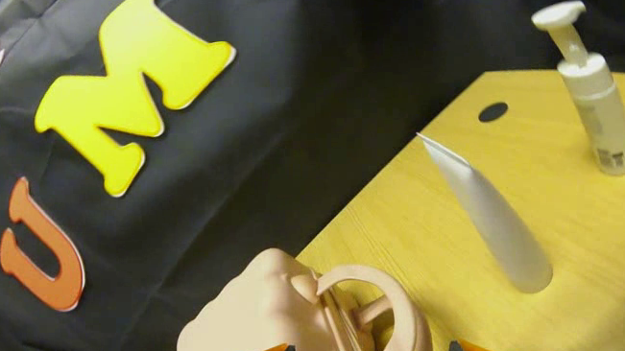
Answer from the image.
Operator: If I drew a straight line from pixel (x=606, y=296) to pixel (x=195, y=153), how long would it be? (in meters)
Robot: 0.564
Operator: If I drew a straight line from pixel (x=192, y=196) to pixel (x=402, y=260), how long would it be? (in meters)
Robot: 0.366
Operator: If I drew a straight line from pixel (x=127, y=166) to pixel (x=264, y=228), how long would it be? (in meters)
Robot: 0.287
Operator: Find out if pixel (x=127, y=166) is farther than 0.3 m from the camera
Robot: Yep
Operator: I need to know: is pixel (x=195, y=153) over 0.6 m from the camera?
Robot: Nope
Operator: Guess how far pixel (x=192, y=196) is from the lens. (in meters)
Robot: 0.507
Operator: which is deeper pixel (x=606, y=296) or pixel (x=264, y=228)
Robot: pixel (x=264, y=228)
